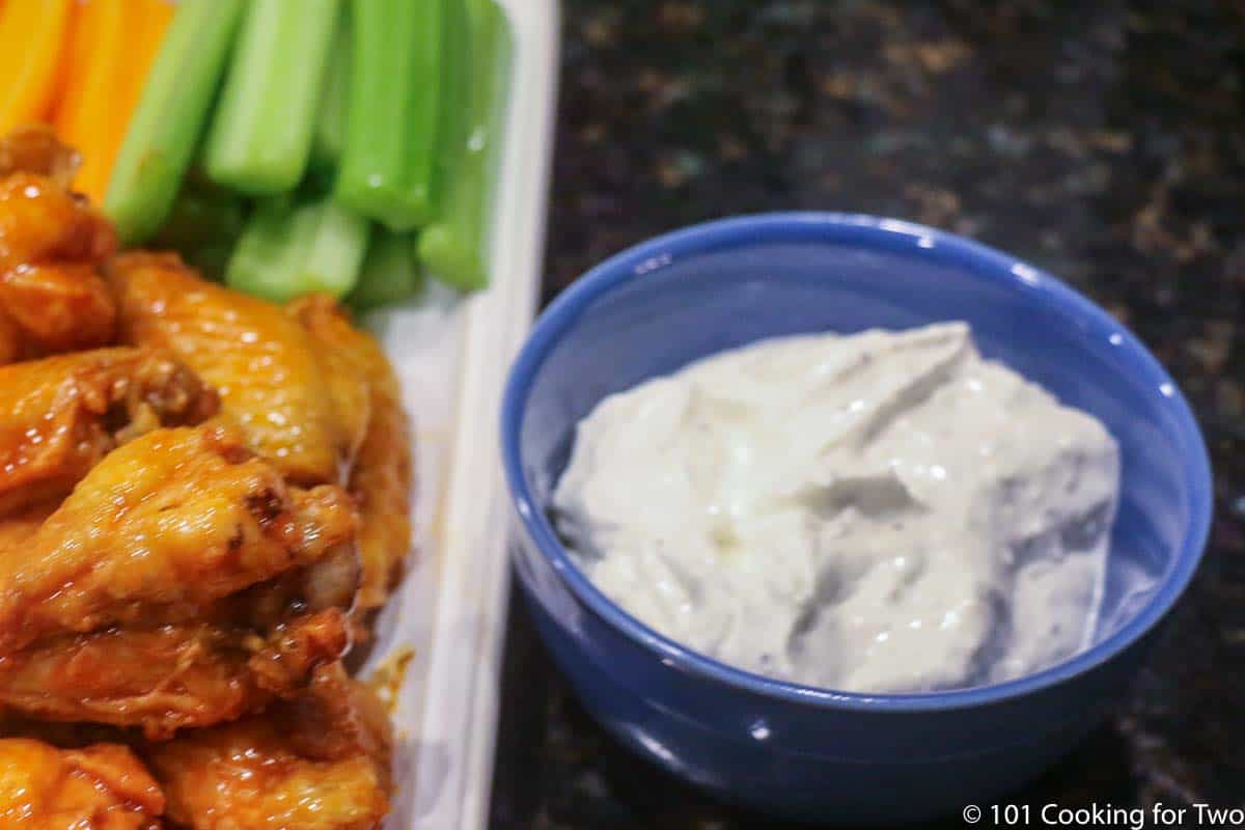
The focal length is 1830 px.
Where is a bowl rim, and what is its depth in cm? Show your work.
Position in the image: (845, 237)
Edges: (516, 366), (1208, 520)
Size in the image = sqrt((1208 - 516)**2 + (520 - 366)**2) = 709 px
Physical size ~ 12.5 cm
Depth = focal length * physical size / size in the image = 1830 * 12.5 / 709 = 32.3 cm
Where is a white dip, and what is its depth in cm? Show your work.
Position in the image: (848, 513)
Edges: (559, 488), (1107, 532)
Size in the image = sqrt((1107 - 559)**2 + (532 - 488)**2) = 550 px
Physical size ~ 9.3 cm
Depth = focal length * physical size / size in the image = 1830 * 9.3 / 550 = 30.9 cm
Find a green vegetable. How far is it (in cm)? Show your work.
Position in the image: (334, 102)
Edges: (324, 169), (348, 6)
Size in the image = sqrt((348 - 324)**2 + (169 - 6)**2) = 165 px
Physical size ~ 3.4 cm
Depth = focal length * physical size / size in the image = 1830 * 3.4 / 165 = 37.7 cm
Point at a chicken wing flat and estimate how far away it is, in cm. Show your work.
Position in the image: (376, 447)
Edges: (331, 298), (386, 597)
Size in the image = sqrt((386 - 331)**2 + (597 - 298)**2) = 304 px
Physical size ~ 5.6 cm
Depth = focal length * physical size / size in the image = 1830 * 5.6 / 304 = 33.7 cm
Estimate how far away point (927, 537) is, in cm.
30.5
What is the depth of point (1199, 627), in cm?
34.7
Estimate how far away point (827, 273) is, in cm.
34.8
